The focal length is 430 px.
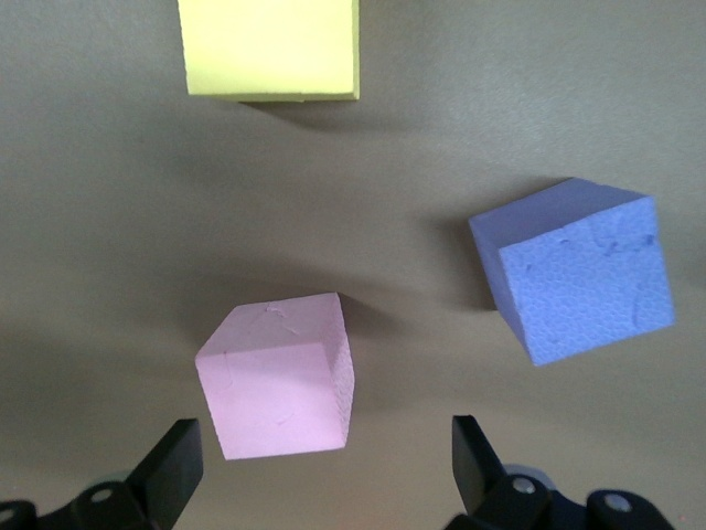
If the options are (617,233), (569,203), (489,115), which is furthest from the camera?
(489,115)

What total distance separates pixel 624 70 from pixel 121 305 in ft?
0.984

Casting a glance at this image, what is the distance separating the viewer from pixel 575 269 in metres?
0.174

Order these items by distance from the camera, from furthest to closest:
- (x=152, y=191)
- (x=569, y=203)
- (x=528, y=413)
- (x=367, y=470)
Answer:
(x=367, y=470), (x=528, y=413), (x=152, y=191), (x=569, y=203)

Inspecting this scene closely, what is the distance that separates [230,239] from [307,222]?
45 mm

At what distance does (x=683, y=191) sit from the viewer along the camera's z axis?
0.720 ft

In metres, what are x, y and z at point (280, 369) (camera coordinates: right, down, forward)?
(-0.034, 0.047, 0.195)

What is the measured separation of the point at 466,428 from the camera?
5.35 inches

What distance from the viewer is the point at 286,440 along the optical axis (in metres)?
0.206

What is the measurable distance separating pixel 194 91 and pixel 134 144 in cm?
8.6

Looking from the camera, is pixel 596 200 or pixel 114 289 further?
pixel 114 289

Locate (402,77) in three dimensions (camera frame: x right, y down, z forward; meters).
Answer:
(0.023, -0.093, 0.210)

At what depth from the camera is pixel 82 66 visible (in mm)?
215

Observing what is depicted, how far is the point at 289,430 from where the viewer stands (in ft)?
0.669

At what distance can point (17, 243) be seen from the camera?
0.811 ft

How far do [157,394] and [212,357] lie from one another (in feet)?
0.356

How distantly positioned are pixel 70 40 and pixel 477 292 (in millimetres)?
249

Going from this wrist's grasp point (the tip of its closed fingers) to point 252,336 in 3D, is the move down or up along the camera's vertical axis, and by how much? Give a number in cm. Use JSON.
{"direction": "up", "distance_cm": 2.6}

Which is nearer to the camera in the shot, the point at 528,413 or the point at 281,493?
the point at 528,413

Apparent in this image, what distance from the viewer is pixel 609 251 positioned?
17.1 centimetres

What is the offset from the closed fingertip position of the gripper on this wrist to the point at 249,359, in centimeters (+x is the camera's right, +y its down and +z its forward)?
(-3.7, -1.7, 3.1)

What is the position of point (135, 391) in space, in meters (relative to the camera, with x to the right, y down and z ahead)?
(-0.143, 0.081, 0.275)

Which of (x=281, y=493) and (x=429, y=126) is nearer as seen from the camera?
(x=429, y=126)

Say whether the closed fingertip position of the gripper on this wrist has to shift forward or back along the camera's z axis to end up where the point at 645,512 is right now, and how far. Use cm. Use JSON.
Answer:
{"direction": "back", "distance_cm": 7.1}

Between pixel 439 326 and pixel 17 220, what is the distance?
0.251 m

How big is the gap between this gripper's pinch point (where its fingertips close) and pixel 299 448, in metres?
0.054

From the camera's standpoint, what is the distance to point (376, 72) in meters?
0.209
